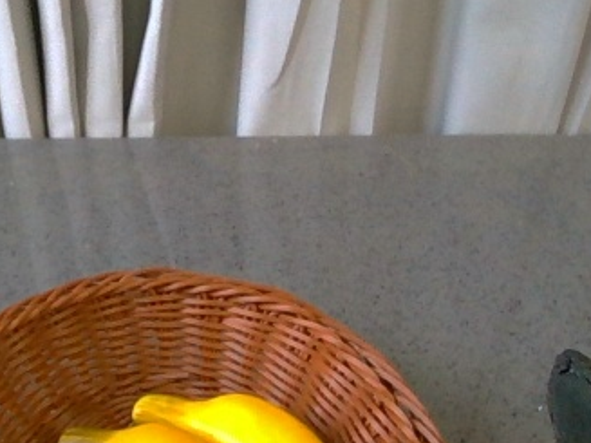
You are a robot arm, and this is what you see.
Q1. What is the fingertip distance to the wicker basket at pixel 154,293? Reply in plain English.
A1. The wicker basket at pixel 154,293 is 0.266 metres away.

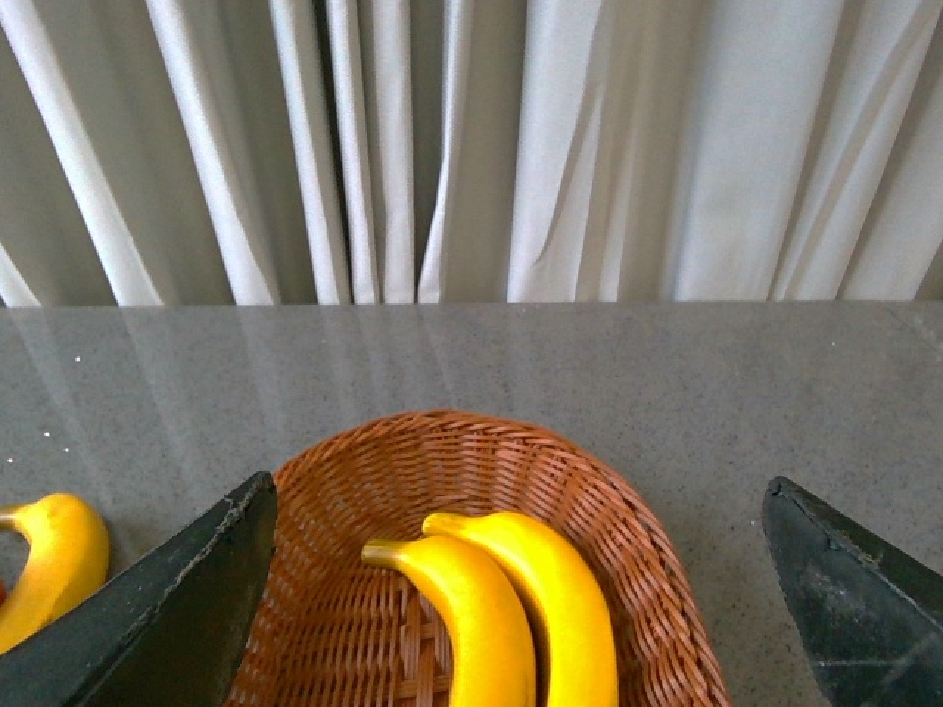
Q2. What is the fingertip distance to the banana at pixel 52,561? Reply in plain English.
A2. The banana at pixel 52,561 is 0.338 metres away.

